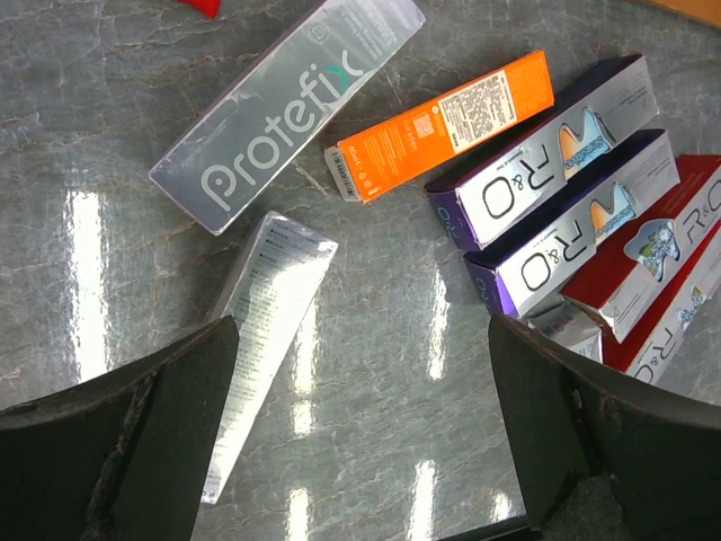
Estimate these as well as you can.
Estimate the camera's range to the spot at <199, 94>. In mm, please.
244mm.
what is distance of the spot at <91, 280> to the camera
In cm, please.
24.0cm from the camera.
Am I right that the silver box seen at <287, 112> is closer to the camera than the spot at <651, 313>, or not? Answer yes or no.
Yes.
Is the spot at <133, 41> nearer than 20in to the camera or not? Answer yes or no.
Yes.
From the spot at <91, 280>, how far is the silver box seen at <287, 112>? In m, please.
It's about 0.141m.
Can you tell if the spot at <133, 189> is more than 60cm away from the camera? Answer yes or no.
No.
